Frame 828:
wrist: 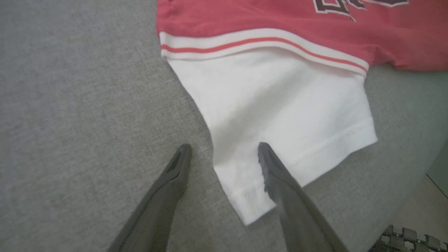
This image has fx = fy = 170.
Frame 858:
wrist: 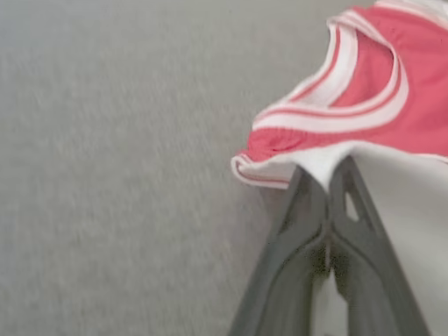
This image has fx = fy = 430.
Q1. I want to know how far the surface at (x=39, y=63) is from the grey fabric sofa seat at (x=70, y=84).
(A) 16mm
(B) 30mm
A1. B

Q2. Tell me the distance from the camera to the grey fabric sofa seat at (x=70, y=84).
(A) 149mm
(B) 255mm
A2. B

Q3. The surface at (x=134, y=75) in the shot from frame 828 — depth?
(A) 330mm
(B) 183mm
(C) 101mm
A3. C

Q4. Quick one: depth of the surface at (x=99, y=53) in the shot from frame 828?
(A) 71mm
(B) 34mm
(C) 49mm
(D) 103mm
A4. D

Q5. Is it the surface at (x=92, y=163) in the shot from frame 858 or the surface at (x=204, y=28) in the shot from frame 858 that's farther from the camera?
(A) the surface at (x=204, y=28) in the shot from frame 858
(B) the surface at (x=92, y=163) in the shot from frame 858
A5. A

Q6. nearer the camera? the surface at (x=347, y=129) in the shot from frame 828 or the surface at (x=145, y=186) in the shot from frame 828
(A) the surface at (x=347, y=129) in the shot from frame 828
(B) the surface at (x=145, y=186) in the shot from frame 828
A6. B

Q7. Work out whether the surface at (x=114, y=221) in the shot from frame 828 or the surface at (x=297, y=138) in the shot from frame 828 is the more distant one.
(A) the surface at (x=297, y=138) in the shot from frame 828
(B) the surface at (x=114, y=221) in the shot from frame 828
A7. A

